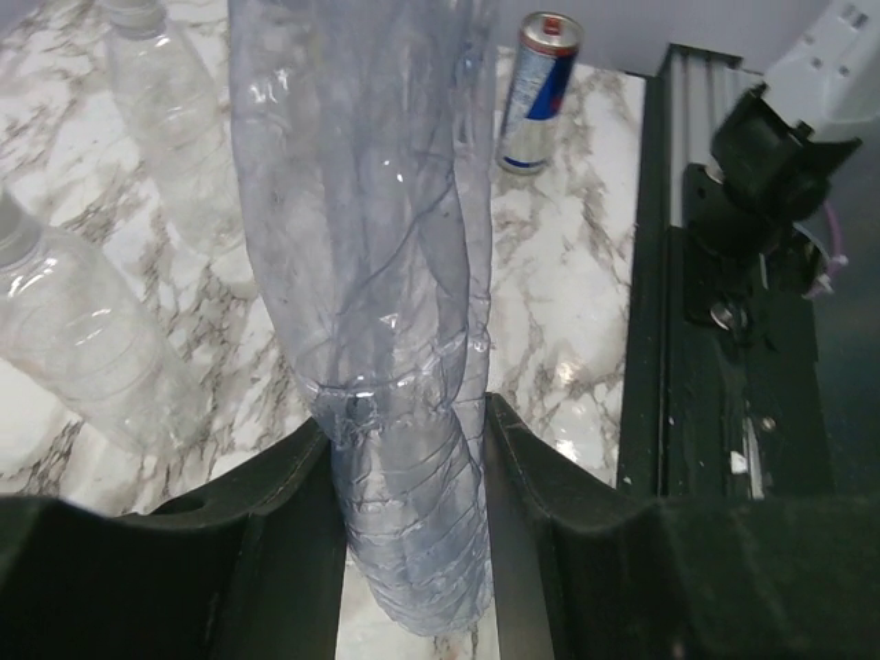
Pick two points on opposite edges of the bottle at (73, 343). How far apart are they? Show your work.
Real size ≈ 6.2 cm
Opposite edges: (42, 384), (123, 282)
Apparent size = √((123 - 42)² + (384 - 282)²) = 130 px
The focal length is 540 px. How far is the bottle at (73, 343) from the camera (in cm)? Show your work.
Distance = focal length · real size / apparent size = 540 · 6.2 / 130 = 25.8 cm
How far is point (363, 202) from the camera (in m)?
0.07
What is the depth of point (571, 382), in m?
0.42
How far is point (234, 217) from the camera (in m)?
0.45
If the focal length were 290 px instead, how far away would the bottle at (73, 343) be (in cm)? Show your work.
Distance = focal length · real size / apparent size = 290 · 6.2 / 130 = 13.8 cm
